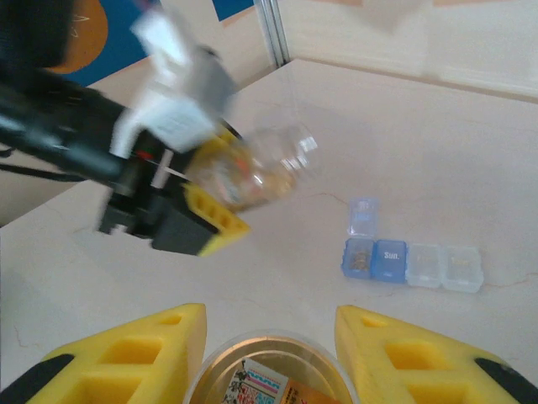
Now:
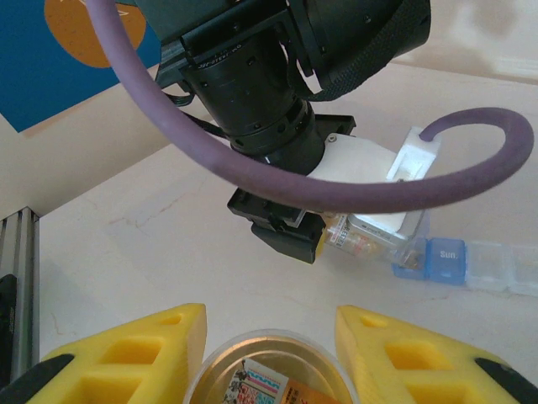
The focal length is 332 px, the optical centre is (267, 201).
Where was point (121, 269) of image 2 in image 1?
[86, 278]
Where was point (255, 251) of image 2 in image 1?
[218, 256]
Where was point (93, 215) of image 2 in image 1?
[58, 223]
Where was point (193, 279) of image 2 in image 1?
[158, 285]
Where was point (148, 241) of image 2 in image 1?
[114, 248]
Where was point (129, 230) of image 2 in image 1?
[95, 238]
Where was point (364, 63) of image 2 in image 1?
moved
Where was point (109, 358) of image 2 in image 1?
on the gripper
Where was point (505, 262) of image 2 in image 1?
[440, 261]
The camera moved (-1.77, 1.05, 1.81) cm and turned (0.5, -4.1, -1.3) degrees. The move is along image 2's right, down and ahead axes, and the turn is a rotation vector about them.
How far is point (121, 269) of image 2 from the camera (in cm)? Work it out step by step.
In image 1: (86, 278)
Lens distortion: small
Corrected for the turn = (86, 278) rotated by (-0.5, 4.1, 1.3) degrees = (114, 275)
Parallax in x = 114 − 121 = -7 px, too small to triangulate
Estimated depth ≈ 42.3 cm
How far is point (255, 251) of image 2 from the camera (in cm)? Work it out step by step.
In image 1: (218, 256)
Lens distortion: small
Corrected for the turn = (218, 256) rotated by (-0.5, 4.1, 1.3) degrees = (241, 258)
Parallax in x = 241 − 255 = -14 px
Pixels from centre = 241 − 267 = -26 px
Depth = (focal length × move right − pixels from centre × move ahead) / parallax = (332 × (-1.77) − (-26) × 1.81) / (-14) = (-587.64 − (-47.06)) / (-14) = -540.58 / (-14) = 38.6 cm
